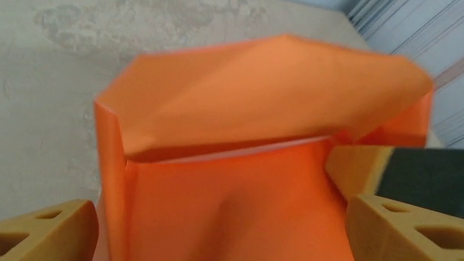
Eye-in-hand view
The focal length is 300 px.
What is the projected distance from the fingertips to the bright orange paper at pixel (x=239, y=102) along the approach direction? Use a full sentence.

Only counting the approach direction, the bright orange paper at pixel (x=239, y=102) is forward of the fingertip plane by 5.0 centimeters.

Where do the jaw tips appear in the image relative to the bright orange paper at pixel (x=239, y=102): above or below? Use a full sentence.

In the image, the jaw tips are below the bright orange paper at pixel (x=239, y=102).

